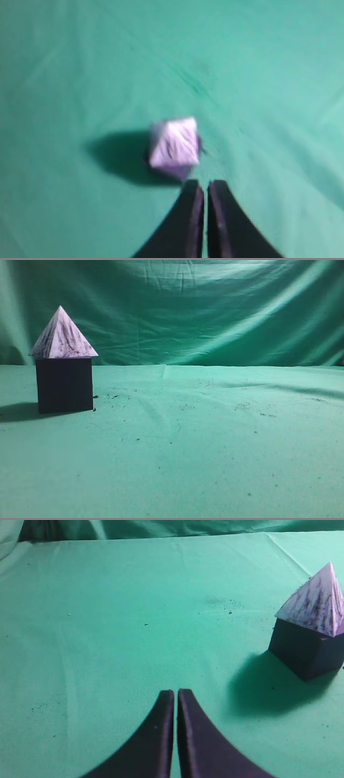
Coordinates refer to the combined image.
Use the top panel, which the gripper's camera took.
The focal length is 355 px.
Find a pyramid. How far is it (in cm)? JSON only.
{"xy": [176, 145], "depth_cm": 43.3}
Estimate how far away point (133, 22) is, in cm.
63.4
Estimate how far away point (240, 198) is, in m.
0.49
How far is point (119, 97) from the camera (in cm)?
56.7
